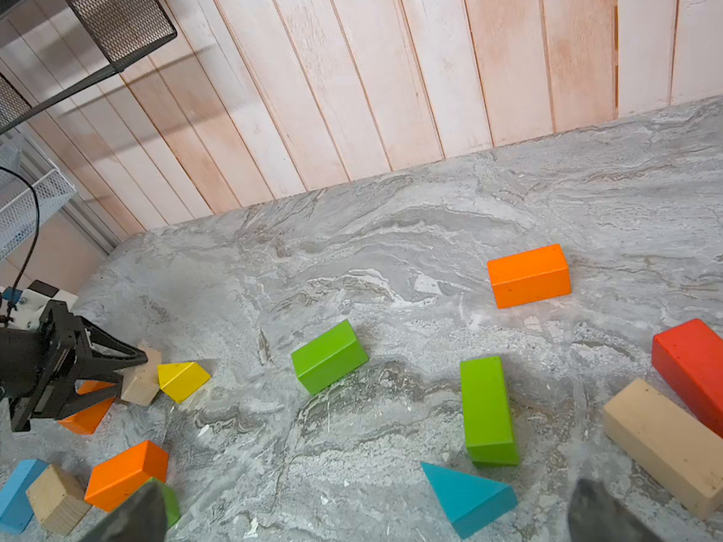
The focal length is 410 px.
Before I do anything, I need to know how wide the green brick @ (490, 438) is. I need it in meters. 0.030 meters
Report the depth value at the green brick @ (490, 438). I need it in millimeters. 256 millimeters
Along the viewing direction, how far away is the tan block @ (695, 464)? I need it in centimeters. 20.7 centimeters
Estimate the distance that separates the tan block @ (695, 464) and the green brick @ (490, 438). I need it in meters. 0.102 meters
